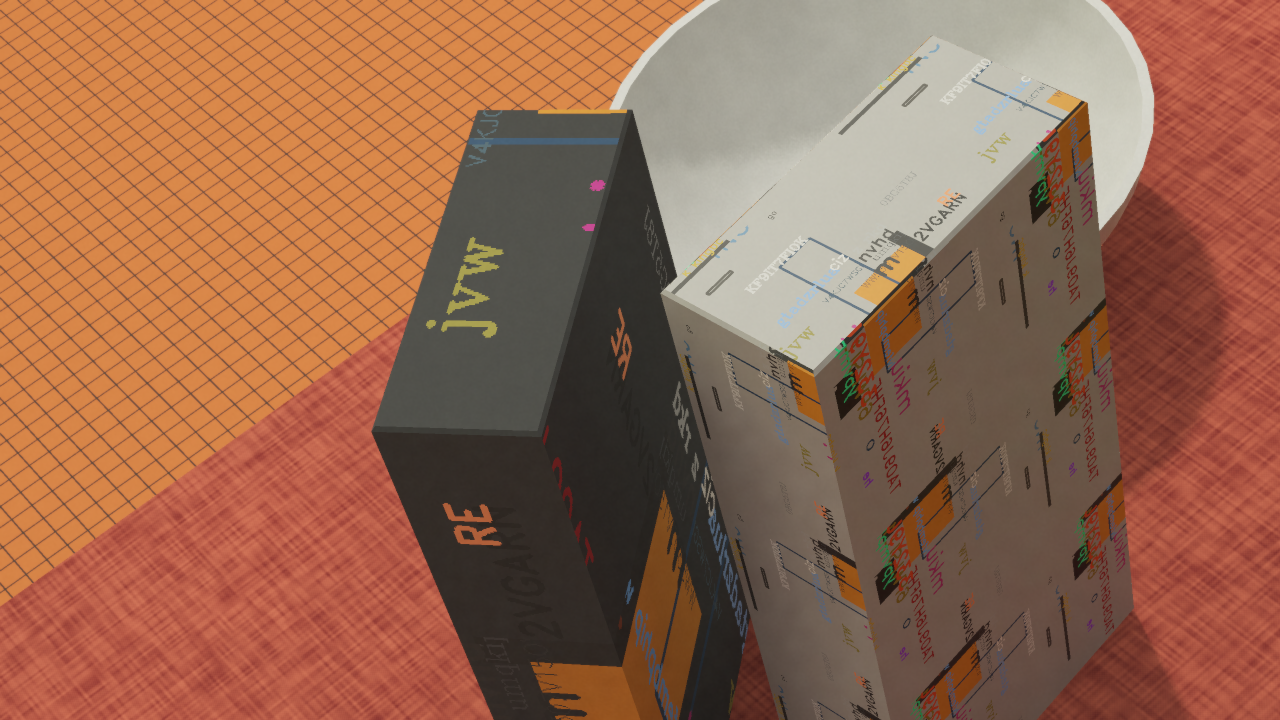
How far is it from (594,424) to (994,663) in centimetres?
12.7

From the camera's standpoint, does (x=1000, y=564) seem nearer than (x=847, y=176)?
No

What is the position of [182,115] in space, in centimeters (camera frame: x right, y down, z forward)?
(-33.9, -18.1, 193.1)

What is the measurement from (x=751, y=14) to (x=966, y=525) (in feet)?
0.809

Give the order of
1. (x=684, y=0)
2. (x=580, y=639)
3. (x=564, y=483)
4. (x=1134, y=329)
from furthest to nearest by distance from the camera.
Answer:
(x=684, y=0) → (x=1134, y=329) → (x=580, y=639) → (x=564, y=483)

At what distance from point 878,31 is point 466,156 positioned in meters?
0.246

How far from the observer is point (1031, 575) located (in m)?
0.592

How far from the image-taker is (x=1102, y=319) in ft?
1.848

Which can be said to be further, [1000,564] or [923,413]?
[1000,564]

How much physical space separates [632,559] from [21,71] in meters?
1.544

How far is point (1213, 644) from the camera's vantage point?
0.634 meters

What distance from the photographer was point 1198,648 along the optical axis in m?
0.634

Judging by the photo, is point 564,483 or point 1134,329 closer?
point 564,483

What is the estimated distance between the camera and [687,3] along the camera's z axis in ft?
6.244

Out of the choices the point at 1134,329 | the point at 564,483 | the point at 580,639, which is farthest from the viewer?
the point at 1134,329

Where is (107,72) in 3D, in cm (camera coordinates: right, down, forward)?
(-40.5, -21.9, 198.2)

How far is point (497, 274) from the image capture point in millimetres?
525

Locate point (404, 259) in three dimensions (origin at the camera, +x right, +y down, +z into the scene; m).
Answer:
(-0.161, -0.069, 1.785)

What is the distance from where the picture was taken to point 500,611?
544 millimetres

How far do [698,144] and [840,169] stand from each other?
0.238m

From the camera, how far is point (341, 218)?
1824 millimetres

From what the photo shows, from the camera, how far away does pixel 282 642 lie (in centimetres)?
69.0

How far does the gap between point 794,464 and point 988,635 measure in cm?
9.6
